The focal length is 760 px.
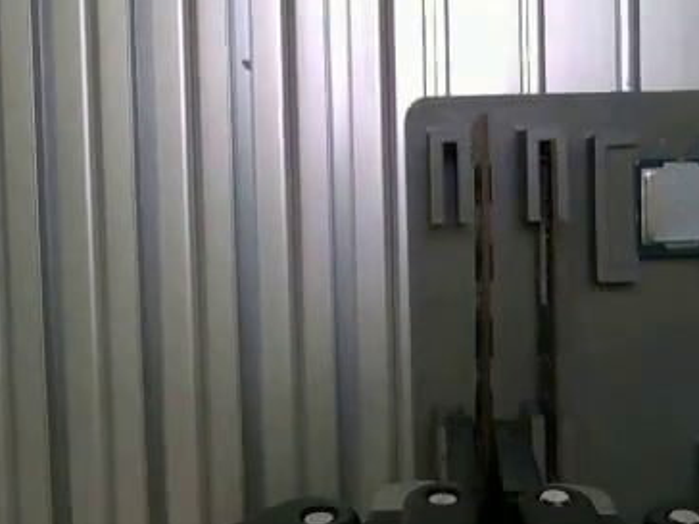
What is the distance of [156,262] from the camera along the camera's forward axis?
31.8cm

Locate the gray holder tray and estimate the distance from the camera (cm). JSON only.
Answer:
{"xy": [655, 375], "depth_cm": 29.9}

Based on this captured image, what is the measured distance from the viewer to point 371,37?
30.0 centimetres

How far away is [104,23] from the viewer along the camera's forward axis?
0.31m

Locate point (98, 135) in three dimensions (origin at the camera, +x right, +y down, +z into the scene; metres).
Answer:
(-0.100, -0.051, 0.314)

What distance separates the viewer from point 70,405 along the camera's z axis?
327mm

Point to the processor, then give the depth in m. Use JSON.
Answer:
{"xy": [680, 206], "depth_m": 0.279}

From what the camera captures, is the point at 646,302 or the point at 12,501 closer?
the point at 646,302

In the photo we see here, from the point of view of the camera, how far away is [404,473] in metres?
0.32

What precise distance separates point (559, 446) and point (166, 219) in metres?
0.18

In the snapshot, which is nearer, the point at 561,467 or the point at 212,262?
the point at 561,467

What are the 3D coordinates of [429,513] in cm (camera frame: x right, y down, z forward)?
(1.2, 3.6, 11.0)

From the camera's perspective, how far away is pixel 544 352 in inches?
11.87

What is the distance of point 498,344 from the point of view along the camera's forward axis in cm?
30.2

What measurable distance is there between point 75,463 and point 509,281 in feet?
0.63

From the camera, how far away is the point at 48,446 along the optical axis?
32.9 cm

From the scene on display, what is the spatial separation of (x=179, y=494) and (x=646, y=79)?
255 mm

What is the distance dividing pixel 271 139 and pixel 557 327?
137mm
